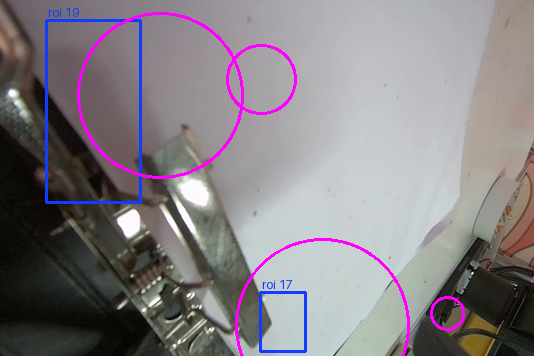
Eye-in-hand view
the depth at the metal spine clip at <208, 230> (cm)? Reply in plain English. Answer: It's roughly 6.8 centimetres from the lens.
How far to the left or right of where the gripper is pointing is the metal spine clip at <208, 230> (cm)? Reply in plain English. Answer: Approximately 1.6 centimetres to the left.
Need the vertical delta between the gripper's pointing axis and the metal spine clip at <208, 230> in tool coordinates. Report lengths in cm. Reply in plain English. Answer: 4.5 centimetres up in the tool frame.
